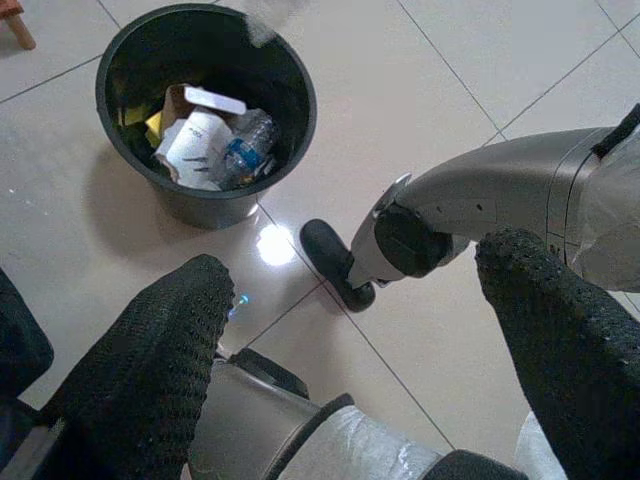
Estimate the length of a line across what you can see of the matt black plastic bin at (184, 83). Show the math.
Real span: about 24.7 cm
Edges: (127, 26), (280, 179)
Span in the image = sqrt((280 - 127)^2 + (179 - 26)^2) = 216 px
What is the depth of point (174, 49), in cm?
53.7
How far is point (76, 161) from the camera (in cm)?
65.2
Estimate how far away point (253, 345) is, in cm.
66.6
